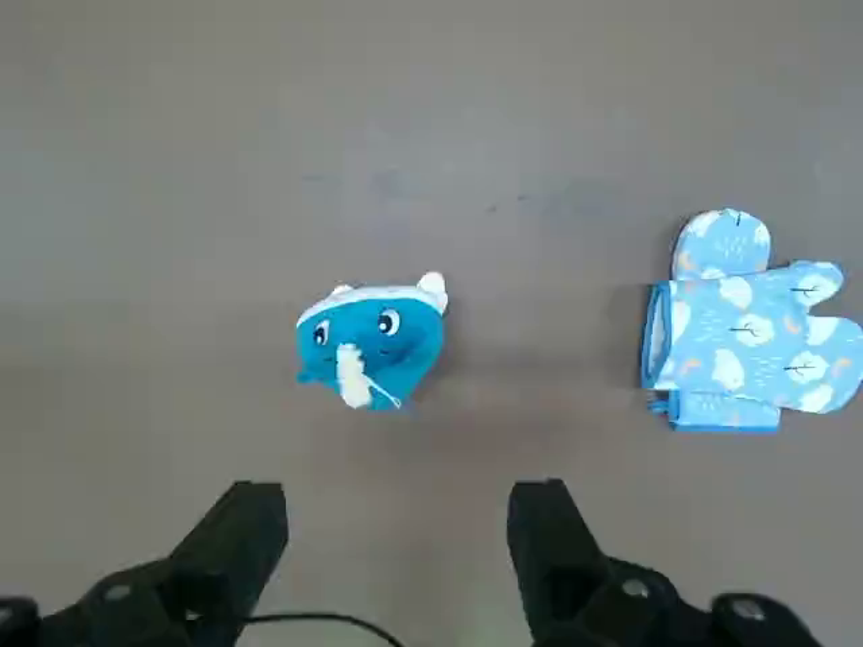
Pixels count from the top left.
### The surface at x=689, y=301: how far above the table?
About 29 mm.

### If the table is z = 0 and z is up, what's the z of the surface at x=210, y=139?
About 0 mm.

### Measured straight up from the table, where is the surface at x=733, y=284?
About 27 mm.

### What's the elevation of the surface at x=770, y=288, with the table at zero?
About 32 mm.

